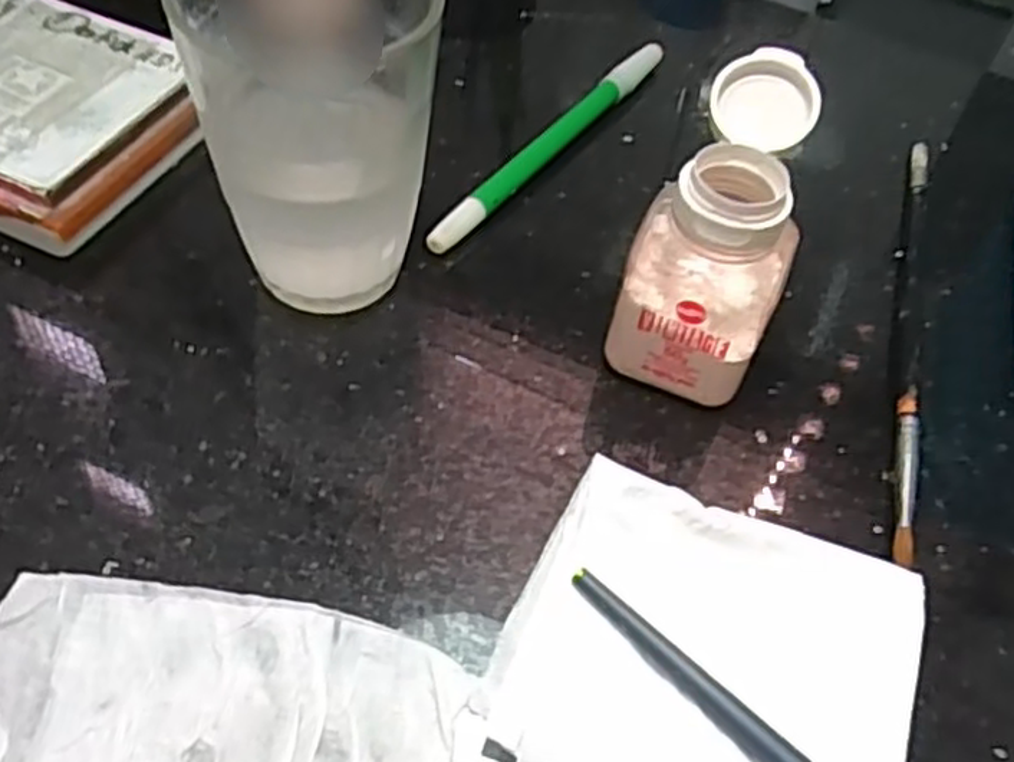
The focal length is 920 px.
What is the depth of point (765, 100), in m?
0.25
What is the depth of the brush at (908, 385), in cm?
29.9
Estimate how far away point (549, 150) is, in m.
0.33
